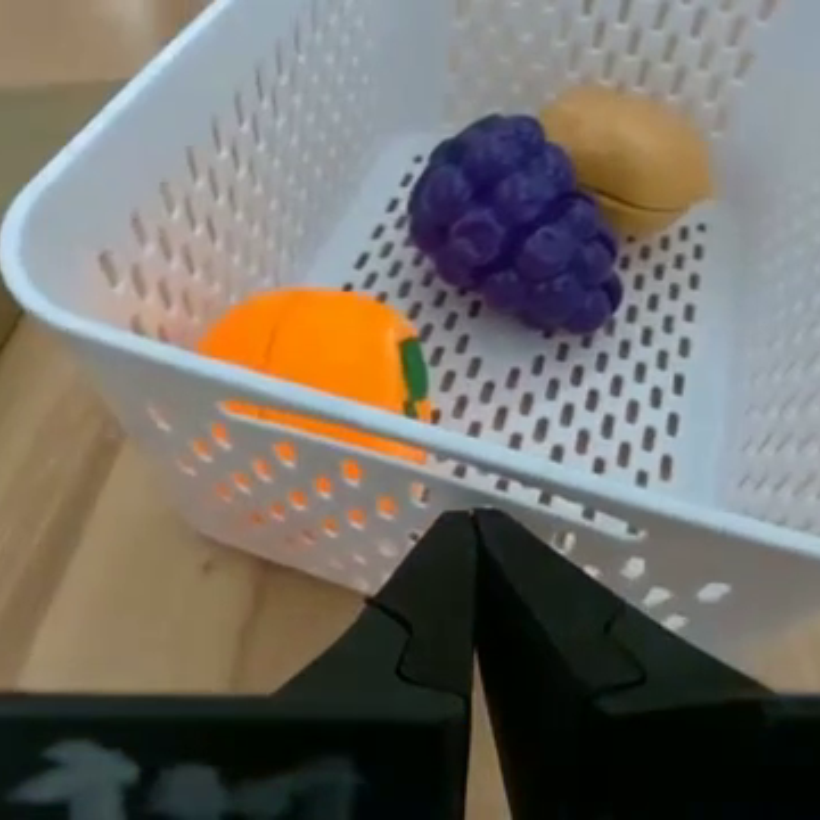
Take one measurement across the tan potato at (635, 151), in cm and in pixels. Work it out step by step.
Physical span ≈ 5.1 cm
Edge pixels: (587, 84), (681, 215)
Span in the image = √((681 − 587)² + (215 − 84)²) = 161 px
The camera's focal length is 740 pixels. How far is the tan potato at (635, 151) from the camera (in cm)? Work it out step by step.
Distance from the camera = focal length × physical span / span in the image = 740 × 5.1 / 161 = 23.4 cm
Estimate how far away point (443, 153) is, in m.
0.21
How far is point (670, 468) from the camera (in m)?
0.19
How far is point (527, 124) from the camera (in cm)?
20.6
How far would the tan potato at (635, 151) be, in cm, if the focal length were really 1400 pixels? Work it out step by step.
Distance from the camera = focal length × physical span / span in the image = 1400 × 5.1 / 161 = 44.3 cm
